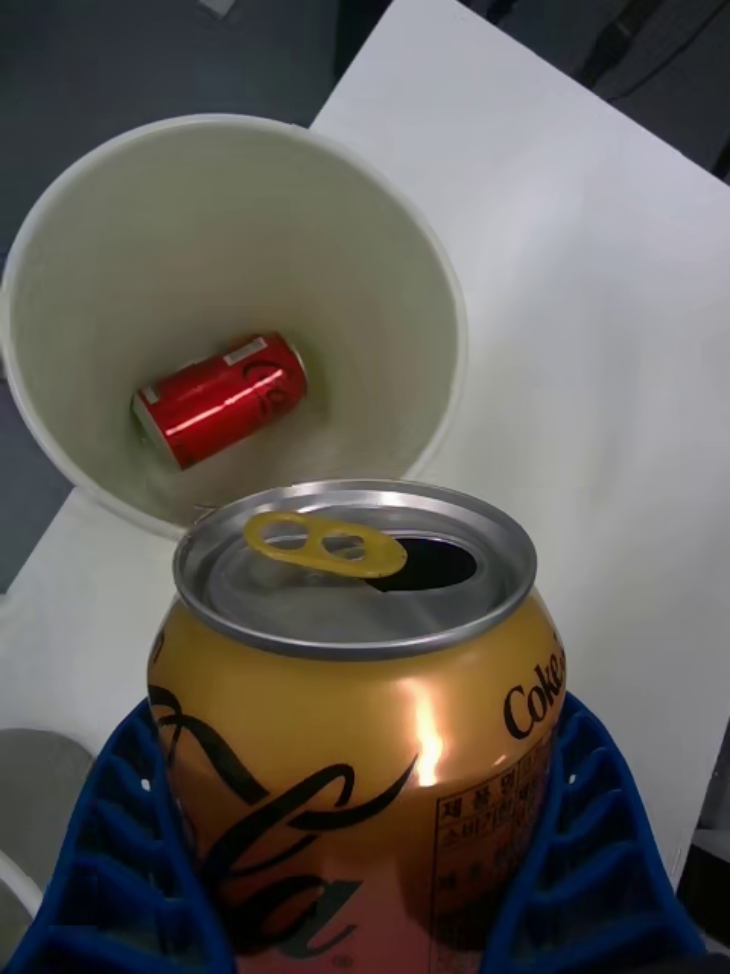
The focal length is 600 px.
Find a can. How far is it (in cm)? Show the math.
Position in the image: (198, 411)
Edge pixels: (148, 435), (300, 359)
Size in pixels = sqrt((300 - 148)^2 + (435 - 359)^2) = 170 px
Actual size ≈ 12.4 cm
Depth = focal length * actual size / size in pixels = 600 * 12.4 / 170 = 43.8 cm
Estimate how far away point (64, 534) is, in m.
0.454
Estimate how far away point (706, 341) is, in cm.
63.7
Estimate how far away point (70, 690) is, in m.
0.435
